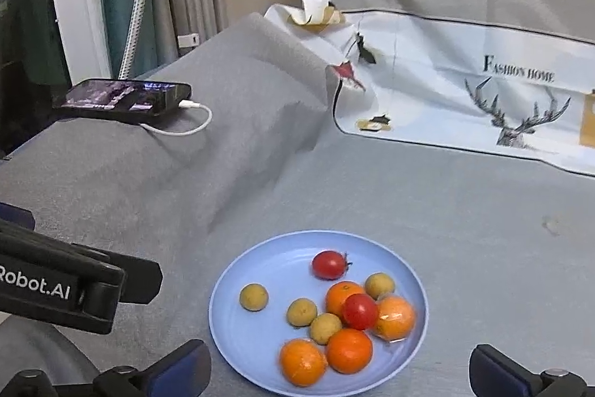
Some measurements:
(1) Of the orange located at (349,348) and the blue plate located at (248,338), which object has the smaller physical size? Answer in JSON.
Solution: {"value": "orange"}
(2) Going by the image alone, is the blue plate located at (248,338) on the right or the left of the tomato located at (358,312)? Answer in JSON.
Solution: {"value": "left"}
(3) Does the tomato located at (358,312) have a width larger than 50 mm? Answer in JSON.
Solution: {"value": false}
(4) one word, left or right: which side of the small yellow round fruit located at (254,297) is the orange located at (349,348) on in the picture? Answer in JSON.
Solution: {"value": "right"}
